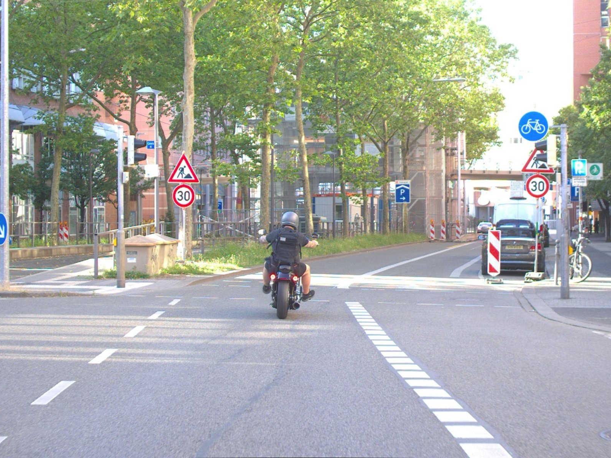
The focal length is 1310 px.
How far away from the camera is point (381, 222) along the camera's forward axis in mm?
75947

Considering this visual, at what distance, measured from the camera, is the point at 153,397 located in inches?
416

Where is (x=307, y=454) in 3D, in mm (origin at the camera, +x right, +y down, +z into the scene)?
(15, 1373, 8018)

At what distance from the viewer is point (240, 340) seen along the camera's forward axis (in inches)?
623

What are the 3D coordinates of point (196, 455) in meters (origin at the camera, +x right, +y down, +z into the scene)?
(-0.67, 1.39, 8.05)

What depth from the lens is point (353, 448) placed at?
8.28 m

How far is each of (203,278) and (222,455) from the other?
836 inches

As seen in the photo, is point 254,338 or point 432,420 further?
point 254,338

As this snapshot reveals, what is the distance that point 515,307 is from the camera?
911 inches

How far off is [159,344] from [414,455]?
764 cm

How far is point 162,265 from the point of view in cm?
2979

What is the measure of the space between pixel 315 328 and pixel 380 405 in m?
7.64

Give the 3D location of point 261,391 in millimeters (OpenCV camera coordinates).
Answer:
(-366, 1354, 10962)

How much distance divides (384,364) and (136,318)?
6.20 m

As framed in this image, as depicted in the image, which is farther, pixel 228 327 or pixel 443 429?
pixel 228 327

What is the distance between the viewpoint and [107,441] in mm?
8523

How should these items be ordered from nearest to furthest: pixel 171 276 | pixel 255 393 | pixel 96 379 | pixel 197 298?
pixel 255 393, pixel 96 379, pixel 197 298, pixel 171 276

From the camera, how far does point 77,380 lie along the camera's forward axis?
11.5m

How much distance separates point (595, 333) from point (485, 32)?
62.9 meters

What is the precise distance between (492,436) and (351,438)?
3.13 ft

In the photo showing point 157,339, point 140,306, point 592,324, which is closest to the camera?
point 157,339

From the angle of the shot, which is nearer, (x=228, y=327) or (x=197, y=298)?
(x=228, y=327)

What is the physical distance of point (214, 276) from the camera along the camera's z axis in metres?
29.7
